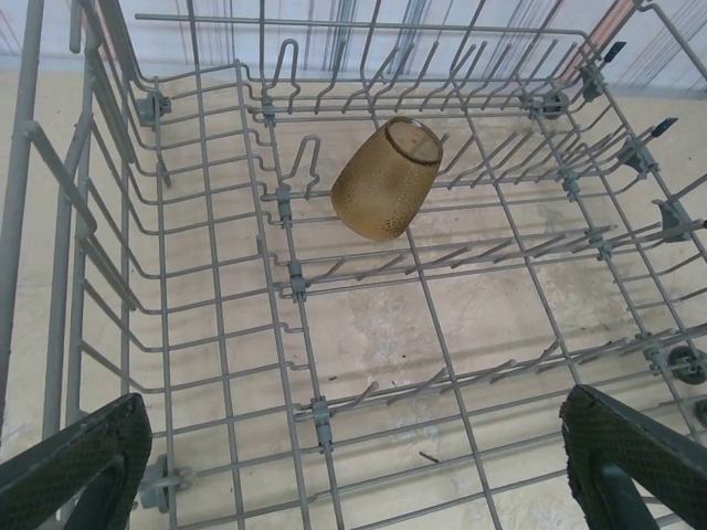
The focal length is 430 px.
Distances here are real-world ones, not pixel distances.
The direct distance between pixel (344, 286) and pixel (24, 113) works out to 0.284 m.
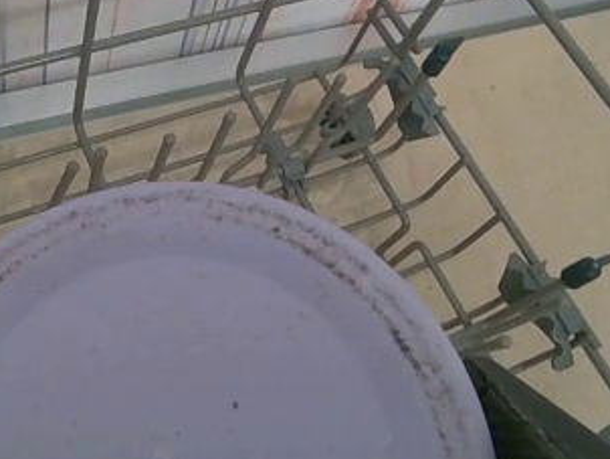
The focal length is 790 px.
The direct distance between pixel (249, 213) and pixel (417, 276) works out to 0.355 m.
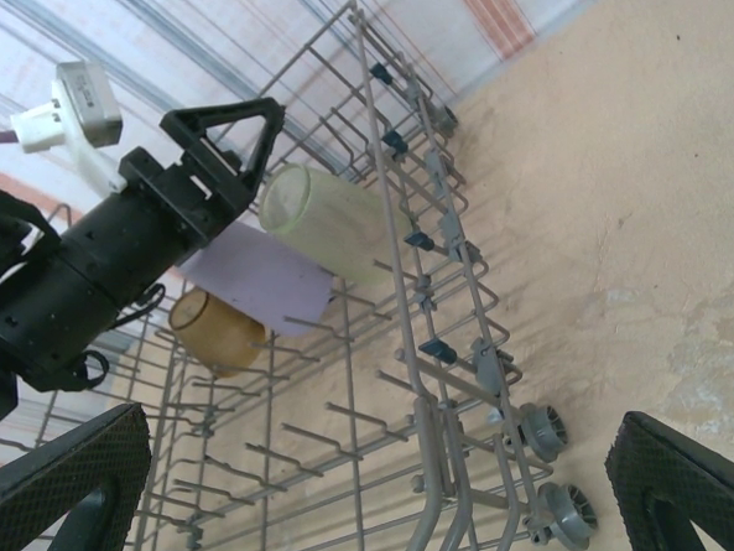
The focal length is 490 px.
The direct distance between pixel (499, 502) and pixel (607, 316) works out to 0.165 m.
